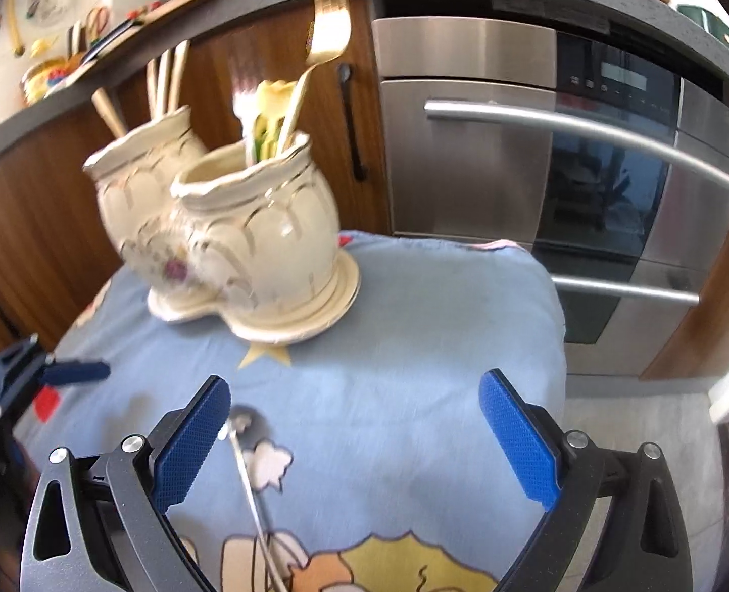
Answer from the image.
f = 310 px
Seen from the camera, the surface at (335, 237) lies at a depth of 17.4 cm.
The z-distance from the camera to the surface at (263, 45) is 27.2 cm.
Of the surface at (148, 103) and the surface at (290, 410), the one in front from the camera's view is the surface at (290, 410).
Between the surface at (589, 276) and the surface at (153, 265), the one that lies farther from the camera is the surface at (589, 276).
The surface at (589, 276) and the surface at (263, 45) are 52.8 cm apart.
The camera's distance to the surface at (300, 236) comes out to 14.8 cm.
